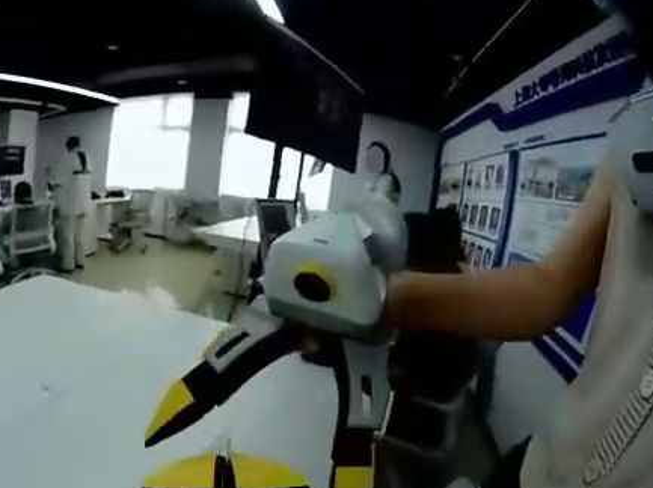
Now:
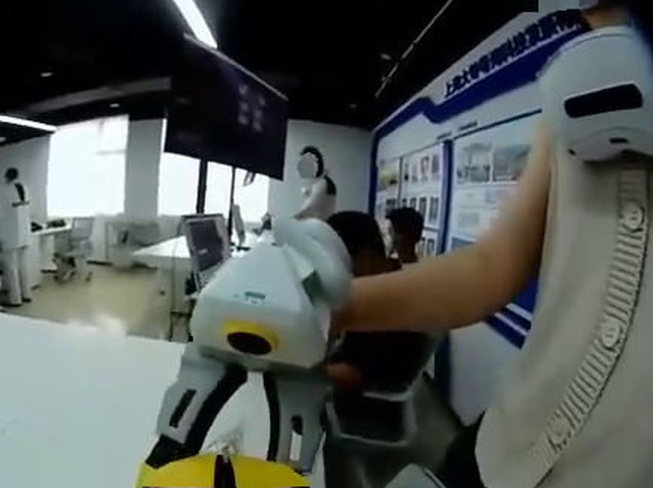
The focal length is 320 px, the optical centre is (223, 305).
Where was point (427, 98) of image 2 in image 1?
[496, 105]
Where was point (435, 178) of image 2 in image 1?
[498, 188]
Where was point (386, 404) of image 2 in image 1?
[432, 411]
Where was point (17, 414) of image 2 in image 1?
[69, 382]
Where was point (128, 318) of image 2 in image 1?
[184, 294]
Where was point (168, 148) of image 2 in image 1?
[247, 130]
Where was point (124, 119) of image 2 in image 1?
[189, 97]
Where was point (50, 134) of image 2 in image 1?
[114, 106]
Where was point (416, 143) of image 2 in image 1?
[483, 150]
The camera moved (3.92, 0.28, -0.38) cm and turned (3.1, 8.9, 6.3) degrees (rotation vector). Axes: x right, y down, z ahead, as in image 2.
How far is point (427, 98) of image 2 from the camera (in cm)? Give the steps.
Match in image 1: (496, 105)
Lens distortion: too large to triangulate
Depth ≈ 200.9 cm
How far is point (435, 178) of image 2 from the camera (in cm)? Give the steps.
Match in image 1: (498, 188)
Lens distortion: too large to triangulate
Depth ≈ 212.8 cm
